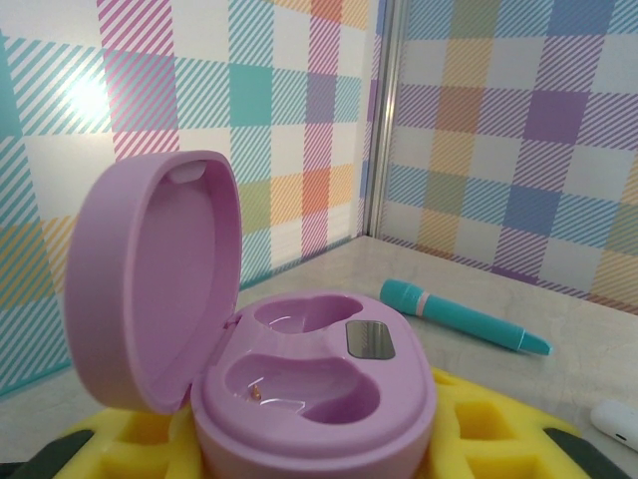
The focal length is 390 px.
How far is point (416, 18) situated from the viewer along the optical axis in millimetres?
808

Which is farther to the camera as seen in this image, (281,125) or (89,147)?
(281,125)

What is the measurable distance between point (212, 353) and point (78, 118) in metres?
0.442

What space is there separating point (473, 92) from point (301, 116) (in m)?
0.357

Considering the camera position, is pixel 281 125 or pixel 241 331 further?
pixel 281 125

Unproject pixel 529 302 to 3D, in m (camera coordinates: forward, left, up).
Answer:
(0.652, -0.363, -0.104)

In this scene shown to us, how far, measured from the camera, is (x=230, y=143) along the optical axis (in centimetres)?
58.8

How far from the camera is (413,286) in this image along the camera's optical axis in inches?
23.13

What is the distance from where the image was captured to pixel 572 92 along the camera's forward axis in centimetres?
67.7

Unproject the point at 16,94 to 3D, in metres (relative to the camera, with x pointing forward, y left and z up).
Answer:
(0.372, 0.285, 0.140)

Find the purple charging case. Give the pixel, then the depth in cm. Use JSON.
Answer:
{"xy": [314, 399], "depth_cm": 6.7}

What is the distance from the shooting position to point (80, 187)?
43.6cm

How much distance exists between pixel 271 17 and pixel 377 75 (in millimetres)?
337

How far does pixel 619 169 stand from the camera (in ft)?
2.173

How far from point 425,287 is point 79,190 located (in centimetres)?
53.8

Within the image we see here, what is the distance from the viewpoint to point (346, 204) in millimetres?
893

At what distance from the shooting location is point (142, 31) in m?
0.448

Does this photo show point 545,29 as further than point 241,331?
Yes
